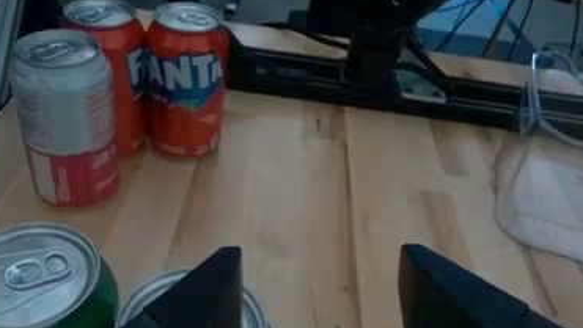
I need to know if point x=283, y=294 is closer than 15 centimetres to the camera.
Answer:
No
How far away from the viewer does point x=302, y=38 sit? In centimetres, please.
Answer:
69.3
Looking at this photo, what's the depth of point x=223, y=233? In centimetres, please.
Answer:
39.3
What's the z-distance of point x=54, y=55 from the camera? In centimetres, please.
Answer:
32.6
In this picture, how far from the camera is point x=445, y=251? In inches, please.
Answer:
16.3
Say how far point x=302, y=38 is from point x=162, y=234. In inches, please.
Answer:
15.7
